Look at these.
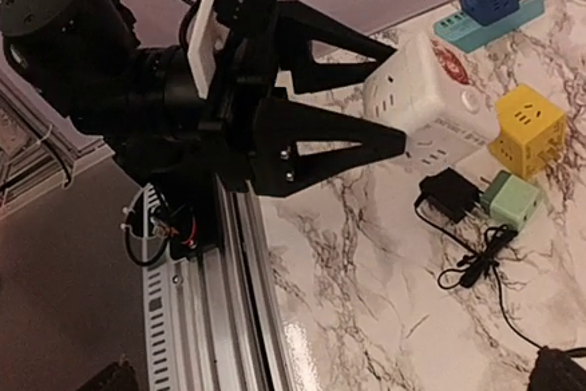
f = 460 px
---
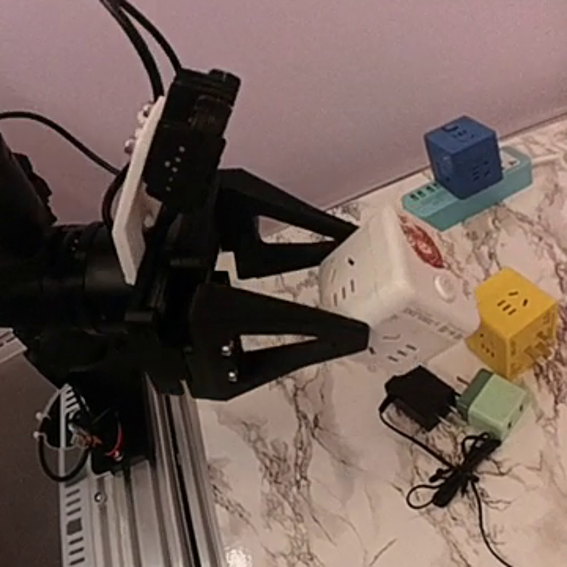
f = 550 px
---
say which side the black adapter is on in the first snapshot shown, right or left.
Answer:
Right
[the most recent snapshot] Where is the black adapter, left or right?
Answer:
Right
